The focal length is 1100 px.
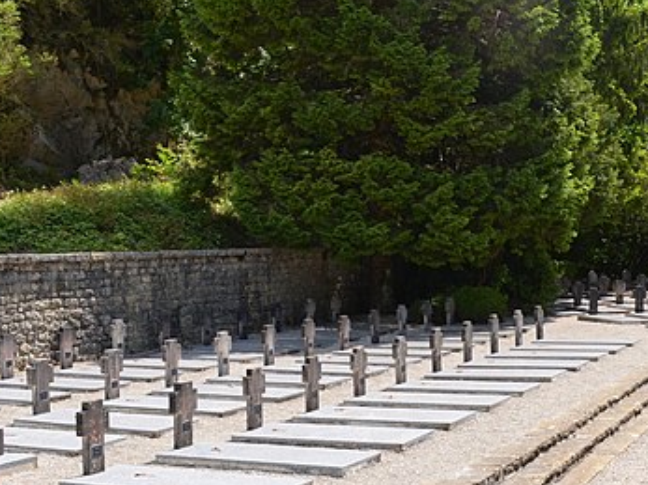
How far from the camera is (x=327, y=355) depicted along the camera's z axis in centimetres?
1541

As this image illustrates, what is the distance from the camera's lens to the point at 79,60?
28.8m

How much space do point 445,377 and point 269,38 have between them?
8.86 m

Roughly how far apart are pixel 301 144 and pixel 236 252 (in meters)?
2.23

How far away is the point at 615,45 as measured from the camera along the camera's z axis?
24.5 metres

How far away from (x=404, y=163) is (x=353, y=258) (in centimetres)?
208

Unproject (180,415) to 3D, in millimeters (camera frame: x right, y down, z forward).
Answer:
(-1131, 1377, 8924)

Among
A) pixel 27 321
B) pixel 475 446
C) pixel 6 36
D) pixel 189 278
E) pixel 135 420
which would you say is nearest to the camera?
pixel 475 446

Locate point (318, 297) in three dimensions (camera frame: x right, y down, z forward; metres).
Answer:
(-0.09, 1.06, 21.17)

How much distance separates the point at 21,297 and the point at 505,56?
358 inches

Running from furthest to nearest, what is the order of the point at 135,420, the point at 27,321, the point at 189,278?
the point at 189,278 > the point at 27,321 > the point at 135,420

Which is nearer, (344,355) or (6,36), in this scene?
(344,355)

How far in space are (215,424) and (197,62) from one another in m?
18.2

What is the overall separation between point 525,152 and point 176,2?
12873 mm

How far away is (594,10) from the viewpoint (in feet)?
77.5

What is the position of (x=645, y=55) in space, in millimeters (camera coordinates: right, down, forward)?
(7640, -4480, 25446)

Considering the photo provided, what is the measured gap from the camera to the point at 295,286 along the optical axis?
810 inches

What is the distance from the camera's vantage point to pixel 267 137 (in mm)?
19712

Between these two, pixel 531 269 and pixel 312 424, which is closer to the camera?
pixel 312 424

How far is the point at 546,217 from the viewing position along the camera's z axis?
63.4ft

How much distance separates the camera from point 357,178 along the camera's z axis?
1893 centimetres

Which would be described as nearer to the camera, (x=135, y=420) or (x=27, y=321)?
(x=135, y=420)

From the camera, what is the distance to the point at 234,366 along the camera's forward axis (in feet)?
48.3
